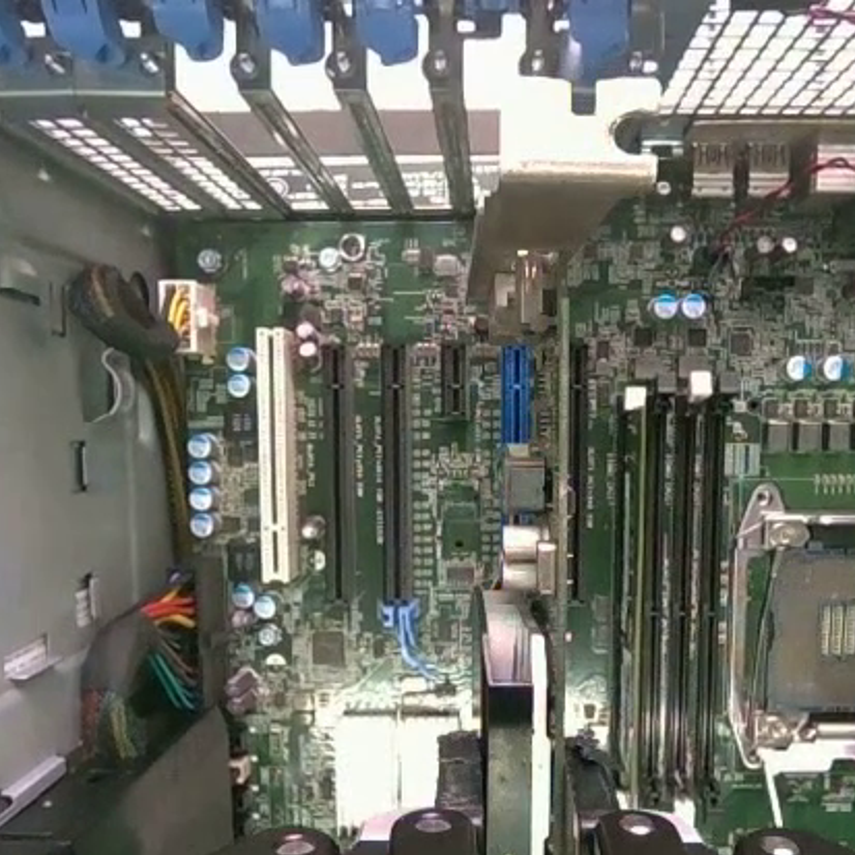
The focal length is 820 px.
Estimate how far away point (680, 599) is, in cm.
28.6
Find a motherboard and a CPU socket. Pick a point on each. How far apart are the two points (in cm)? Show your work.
Motherboard: pixel (804, 429), depth ~ 27.7 cm
CPU socket: pixel (841, 591), depth ~ 28.7 cm
Offset across the image ~ 5.9 cm
Depth offset = 28.7 - 27.7 = 1.0 cm
Distance = sqrt(offset across the image**2 + depth offset**2) = sqrt(5.9**2 + 1.0**2) = 6.0 cm
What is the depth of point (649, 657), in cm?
29.0
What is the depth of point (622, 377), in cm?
28.3
